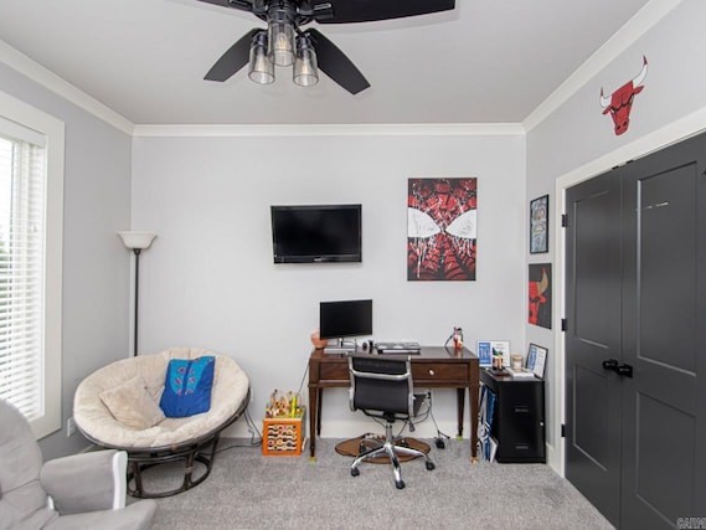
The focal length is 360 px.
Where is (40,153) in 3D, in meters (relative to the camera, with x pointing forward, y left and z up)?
(2.38, 2.10, 0.75)

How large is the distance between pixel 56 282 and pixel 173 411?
125 cm

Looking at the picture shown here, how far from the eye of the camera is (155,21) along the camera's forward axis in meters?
1.87

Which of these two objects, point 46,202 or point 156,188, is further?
point 156,188

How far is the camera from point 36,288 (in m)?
2.37

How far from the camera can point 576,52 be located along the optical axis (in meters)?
2.21

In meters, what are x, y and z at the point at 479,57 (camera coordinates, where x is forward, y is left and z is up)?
(2.23, -0.76, 1.26)

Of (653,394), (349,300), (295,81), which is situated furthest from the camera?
(349,300)

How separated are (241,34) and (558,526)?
3.32 meters

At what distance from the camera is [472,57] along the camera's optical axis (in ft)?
7.32

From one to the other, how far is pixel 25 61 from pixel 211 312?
2.14 m

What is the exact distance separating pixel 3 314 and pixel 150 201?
1.45 m

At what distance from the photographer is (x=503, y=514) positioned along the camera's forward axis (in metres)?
2.24

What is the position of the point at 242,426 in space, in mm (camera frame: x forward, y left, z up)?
(3229, 992, -1442)

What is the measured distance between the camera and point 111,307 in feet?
9.91

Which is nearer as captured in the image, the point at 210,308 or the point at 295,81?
the point at 295,81

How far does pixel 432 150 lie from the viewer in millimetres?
3322

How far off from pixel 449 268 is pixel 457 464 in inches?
61.9

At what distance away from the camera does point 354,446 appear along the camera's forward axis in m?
3.05

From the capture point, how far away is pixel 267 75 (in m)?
1.45

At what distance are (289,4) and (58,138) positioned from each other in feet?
7.18

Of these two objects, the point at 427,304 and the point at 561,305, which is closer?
the point at 561,305

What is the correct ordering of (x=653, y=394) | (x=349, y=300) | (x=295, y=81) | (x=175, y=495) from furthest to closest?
(x=349, y=300)
(x=175, y=495)
(x=653, y=394)
(x=295, y=81)
